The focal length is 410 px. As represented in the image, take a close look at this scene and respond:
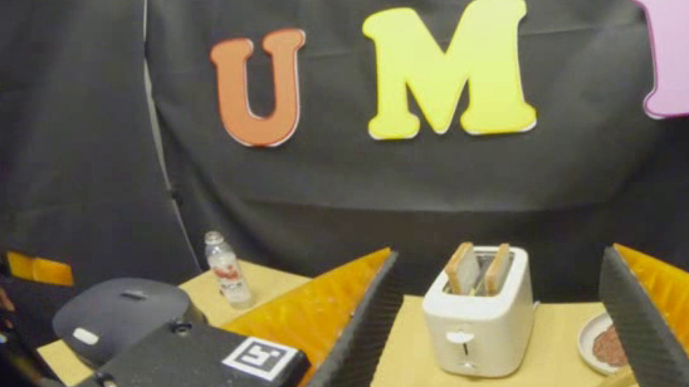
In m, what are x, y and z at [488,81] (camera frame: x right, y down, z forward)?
(0.286, -0.255, 0.746)

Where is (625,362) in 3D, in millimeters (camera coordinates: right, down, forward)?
(355, 311, 442)

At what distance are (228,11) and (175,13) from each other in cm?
24.0

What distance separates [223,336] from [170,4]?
1.304 metres

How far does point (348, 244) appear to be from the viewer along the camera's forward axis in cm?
101.2

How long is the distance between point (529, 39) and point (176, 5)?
1040 millimetres

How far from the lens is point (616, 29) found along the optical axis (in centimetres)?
57.4

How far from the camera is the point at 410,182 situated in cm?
88.6

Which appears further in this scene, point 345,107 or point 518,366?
point 345,107

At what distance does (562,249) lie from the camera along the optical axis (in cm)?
76.6

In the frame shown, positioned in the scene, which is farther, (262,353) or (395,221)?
(395,221)

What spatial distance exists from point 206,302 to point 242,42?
2.412ft

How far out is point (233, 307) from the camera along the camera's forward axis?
875 millimetres

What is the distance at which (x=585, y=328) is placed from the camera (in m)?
0.543

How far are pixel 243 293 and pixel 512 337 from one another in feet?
1.897

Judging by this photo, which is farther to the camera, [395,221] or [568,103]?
[395,221]

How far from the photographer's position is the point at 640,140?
2.007 feet

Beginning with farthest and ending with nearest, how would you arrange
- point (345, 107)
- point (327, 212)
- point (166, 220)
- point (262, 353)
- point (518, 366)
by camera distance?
point (166, 220) → point (327, 212) → point (345, 107) → point (518, 366) → point (262, 353)

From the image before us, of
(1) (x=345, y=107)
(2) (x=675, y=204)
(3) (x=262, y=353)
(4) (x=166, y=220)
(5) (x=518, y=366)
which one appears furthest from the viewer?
(4) (x=166, y=220)

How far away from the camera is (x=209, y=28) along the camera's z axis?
1.032 metres

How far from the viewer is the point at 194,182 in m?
1.219

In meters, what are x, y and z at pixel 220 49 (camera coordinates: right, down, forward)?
(-0.369, -0.408, 1.030)

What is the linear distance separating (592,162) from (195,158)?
3.454 feet
